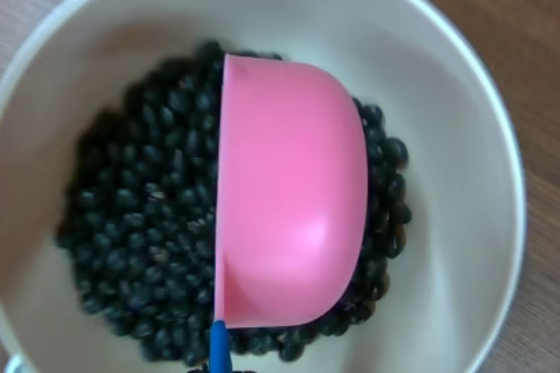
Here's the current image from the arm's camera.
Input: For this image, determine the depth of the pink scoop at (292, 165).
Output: It's roughly 107 mm from the lens.
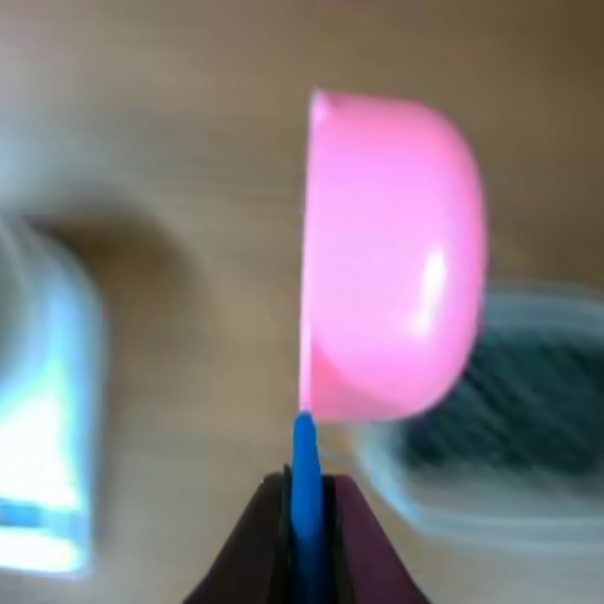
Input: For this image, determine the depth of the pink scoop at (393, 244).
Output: It's roughly 106 mm from the lens.
